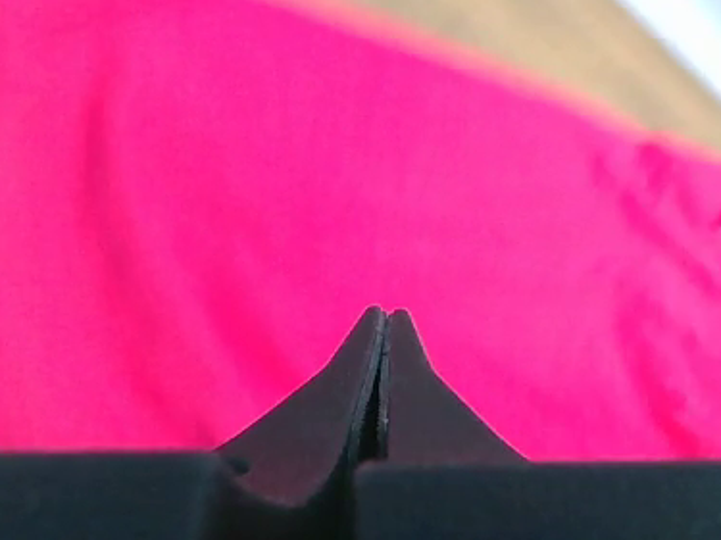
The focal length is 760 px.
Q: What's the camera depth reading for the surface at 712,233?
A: 54.7 centimetres
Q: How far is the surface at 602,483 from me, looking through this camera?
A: 3.2 centimetres
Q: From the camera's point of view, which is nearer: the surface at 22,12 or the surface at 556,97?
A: the surface at 22,12
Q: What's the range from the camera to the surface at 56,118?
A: 33.4 centimetres
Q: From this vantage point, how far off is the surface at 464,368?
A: 41.4 centimetres
